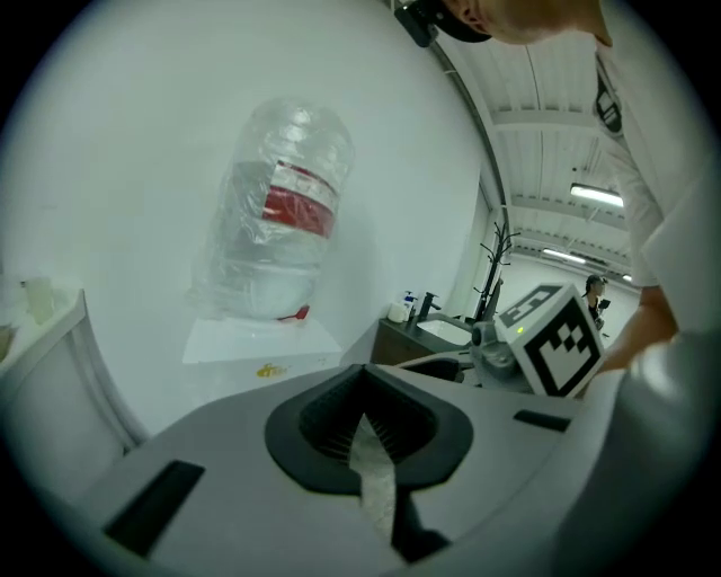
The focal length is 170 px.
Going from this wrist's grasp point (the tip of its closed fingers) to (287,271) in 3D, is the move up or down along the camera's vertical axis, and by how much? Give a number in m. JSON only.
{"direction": "up", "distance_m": 0.080}

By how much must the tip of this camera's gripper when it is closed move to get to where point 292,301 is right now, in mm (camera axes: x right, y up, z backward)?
(-141, 24, -204)

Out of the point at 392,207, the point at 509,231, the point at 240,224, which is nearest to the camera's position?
the point at 240,224

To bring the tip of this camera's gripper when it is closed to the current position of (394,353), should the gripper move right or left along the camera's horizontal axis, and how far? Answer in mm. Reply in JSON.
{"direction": "right", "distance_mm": 161}

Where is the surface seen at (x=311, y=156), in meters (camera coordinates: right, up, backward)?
(-0.086, 0.225, -0.245)

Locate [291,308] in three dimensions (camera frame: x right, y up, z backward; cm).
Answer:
(-13.9, -4.3, -32.2)

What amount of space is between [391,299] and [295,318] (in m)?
0.62

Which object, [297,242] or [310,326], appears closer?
[297,242]

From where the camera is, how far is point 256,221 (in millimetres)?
228

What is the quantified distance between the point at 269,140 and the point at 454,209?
130.6 cm

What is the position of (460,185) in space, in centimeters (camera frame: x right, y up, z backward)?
(78.0, 79.8, -111.3)

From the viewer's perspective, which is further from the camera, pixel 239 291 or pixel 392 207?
pixel 392 207

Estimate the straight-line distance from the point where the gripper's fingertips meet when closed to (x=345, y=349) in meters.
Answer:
0.71

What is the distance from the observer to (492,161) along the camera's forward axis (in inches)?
63.23

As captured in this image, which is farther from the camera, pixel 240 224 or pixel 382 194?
pixel 382 194

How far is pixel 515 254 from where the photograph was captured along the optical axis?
132.35 inches

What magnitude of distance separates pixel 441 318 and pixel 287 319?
3.745 feet

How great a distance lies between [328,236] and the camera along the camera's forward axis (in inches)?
13.79

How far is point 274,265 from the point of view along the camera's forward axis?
0.26 meters

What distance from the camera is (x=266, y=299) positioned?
28.1 centimetres

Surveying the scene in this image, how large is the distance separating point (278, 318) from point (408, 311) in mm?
738

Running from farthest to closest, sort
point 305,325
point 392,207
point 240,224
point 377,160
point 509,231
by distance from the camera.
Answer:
point 509,231 → point 392,207 → point 377,160 → point 305,325 → point 240,224

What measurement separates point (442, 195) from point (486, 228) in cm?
225.4

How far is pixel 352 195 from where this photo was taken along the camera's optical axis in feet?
1.89

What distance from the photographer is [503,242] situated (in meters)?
1.29

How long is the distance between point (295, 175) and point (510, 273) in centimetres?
497.0

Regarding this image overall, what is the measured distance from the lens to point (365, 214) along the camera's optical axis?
0.64 m
